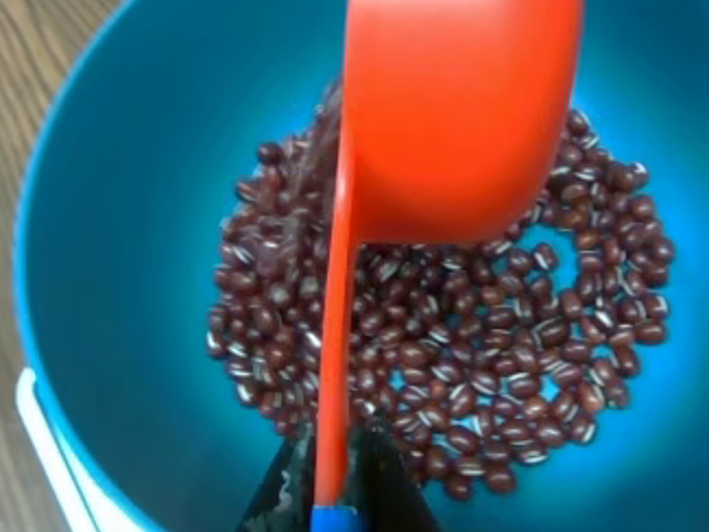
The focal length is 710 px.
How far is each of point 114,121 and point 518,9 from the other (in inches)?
4.67

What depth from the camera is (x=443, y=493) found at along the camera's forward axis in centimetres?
16.6

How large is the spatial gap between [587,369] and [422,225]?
0.291 ft

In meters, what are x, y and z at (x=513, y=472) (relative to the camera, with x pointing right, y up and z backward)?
(0.037, -0.047, -0.166)

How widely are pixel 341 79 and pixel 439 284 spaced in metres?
0.07

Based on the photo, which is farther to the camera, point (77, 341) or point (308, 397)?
point (308, 397)

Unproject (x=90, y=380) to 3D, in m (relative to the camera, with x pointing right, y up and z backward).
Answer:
(-0.052, -0.022, -0.141)

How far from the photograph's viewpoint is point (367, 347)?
179 millimetres

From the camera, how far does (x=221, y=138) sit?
0.20 metres

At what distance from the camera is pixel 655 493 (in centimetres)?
14.0

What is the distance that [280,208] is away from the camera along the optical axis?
20.0 centimetres

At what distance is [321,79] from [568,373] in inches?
4.35

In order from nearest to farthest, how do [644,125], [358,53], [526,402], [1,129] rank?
[358,53]
[526,402]
[644,125]
[1,129]

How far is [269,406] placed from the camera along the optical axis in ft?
0.59

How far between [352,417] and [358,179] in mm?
94

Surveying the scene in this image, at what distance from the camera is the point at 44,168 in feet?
0.50

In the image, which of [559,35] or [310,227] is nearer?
[559,35]

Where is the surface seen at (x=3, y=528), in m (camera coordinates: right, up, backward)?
(-0.111, -0.083, -0.229)

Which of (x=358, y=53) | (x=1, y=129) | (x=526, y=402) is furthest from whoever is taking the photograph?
(x=1, y=129)

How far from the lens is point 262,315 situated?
0.611ft

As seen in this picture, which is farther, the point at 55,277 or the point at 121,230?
the point at 121,230

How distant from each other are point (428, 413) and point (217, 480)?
5.2 cm

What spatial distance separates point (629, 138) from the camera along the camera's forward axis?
19.3cm
